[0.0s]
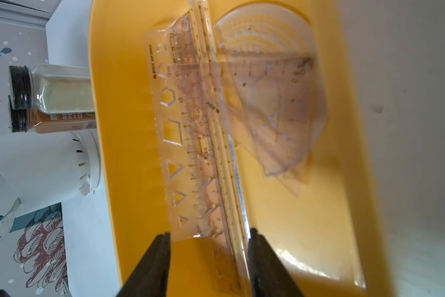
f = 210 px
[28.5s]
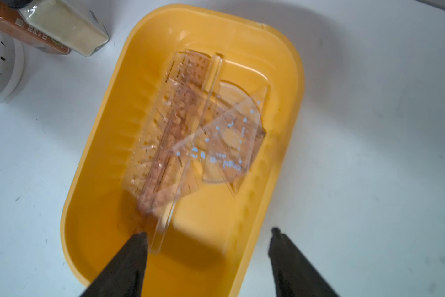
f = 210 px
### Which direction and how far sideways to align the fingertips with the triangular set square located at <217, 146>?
1.1 centimetres to the right.

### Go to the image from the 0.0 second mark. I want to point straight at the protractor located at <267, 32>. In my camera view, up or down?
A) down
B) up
B) up

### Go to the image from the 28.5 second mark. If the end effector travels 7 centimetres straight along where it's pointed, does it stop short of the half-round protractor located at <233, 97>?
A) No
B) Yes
B) Yes

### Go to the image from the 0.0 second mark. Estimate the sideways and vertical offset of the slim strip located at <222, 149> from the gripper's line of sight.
1.2 centimetres to the right, 0.1 centimetres up.

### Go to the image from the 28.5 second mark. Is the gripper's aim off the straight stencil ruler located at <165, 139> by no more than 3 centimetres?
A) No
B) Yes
A) No

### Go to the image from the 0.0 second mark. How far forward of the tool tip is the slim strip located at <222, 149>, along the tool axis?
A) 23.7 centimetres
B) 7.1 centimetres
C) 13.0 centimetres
B) 7.1 centimetres

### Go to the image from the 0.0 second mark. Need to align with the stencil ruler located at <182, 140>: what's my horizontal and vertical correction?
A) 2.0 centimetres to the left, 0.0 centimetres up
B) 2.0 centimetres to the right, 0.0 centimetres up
A) 2.0 centimetres to the left, 0.0 centimetres up

